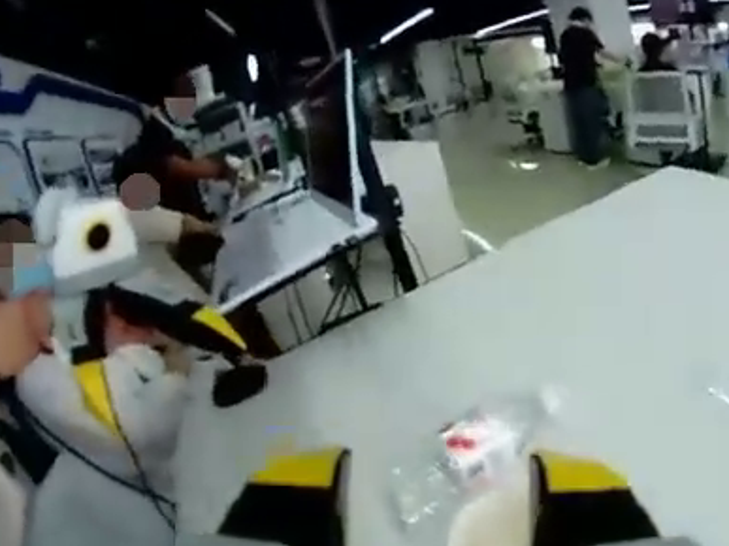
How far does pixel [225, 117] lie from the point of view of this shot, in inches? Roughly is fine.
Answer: 174 in
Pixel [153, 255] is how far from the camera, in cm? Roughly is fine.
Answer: 146 cm
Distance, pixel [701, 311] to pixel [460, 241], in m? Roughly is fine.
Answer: 1.79 m
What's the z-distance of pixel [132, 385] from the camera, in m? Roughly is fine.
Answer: 0.69 m
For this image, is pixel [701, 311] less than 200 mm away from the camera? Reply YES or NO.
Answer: NO
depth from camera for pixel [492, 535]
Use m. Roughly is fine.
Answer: 0.19 m
